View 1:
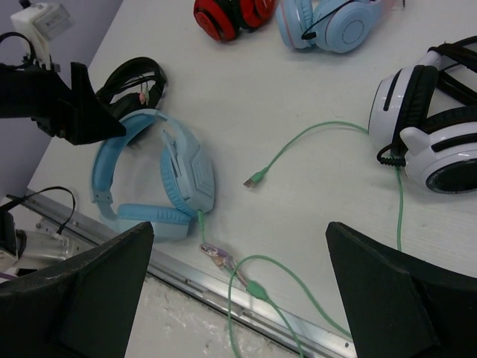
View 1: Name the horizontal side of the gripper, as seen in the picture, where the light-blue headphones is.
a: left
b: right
b
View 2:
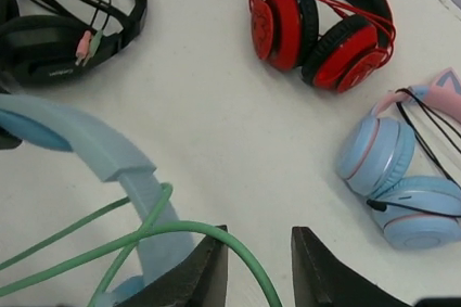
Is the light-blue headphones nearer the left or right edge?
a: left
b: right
b
